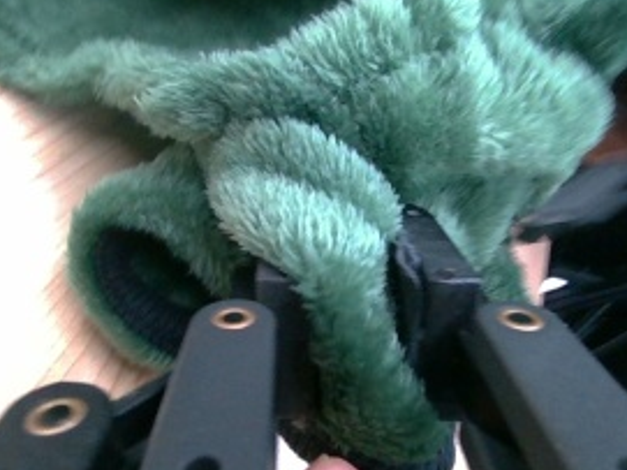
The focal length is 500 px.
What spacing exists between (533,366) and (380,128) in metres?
0.048

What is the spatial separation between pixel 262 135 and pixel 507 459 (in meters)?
0.064

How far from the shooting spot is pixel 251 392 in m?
0.061

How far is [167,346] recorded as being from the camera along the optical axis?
110mm

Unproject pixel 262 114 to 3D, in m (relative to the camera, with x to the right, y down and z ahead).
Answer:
(-0.009, -0.022, 0.092)

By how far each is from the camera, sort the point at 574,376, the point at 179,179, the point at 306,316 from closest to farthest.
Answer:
the point at 574,376
the point at 306,316
the point at 179,179

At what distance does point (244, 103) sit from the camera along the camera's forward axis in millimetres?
91

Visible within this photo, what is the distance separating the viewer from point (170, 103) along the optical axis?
0.093 metres

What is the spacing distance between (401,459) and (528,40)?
0.094m

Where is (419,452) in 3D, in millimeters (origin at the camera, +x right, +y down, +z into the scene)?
(19, 38, 89)

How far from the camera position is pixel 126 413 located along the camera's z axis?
0.066 metres

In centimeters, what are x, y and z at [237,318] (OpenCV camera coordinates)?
(-1.2, 1.3, 7.7)

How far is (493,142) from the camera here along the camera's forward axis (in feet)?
0.314

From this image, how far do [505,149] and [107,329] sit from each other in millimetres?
89

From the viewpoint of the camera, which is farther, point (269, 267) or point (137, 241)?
point (137, 241)

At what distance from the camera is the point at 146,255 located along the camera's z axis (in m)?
0.114

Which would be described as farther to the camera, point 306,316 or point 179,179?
point 179,179

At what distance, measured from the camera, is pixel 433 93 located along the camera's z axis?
9.2 cm

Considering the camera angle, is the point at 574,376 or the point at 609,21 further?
the point at 609,21

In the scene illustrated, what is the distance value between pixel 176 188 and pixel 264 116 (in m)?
0.025

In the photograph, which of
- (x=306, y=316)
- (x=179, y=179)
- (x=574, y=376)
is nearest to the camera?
(x=574, y=376)

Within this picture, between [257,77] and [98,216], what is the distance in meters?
0.043

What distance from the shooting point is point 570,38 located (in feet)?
0.391
